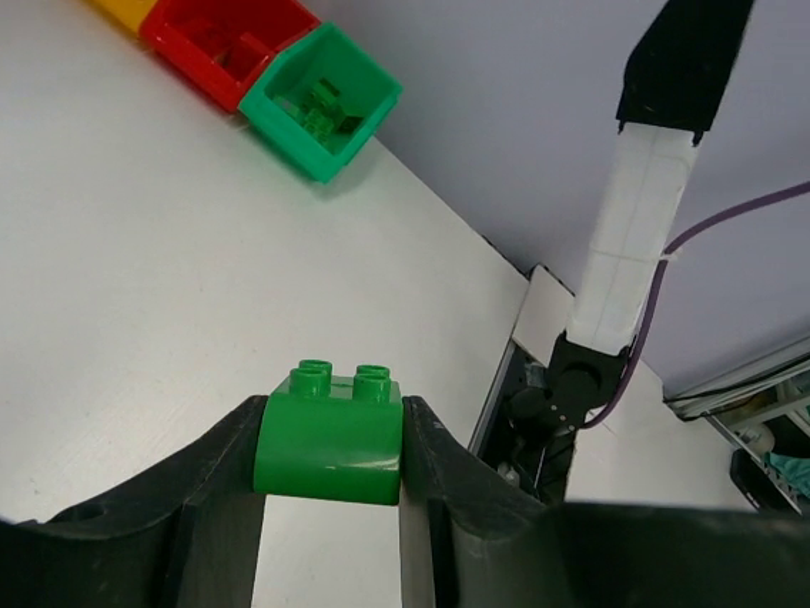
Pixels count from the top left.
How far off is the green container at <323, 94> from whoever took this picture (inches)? approximately 25.8 in
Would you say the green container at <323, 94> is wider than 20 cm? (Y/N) N
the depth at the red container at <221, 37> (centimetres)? approximately 60.9 cm
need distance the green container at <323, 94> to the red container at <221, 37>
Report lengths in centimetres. approximately 12.7 cm
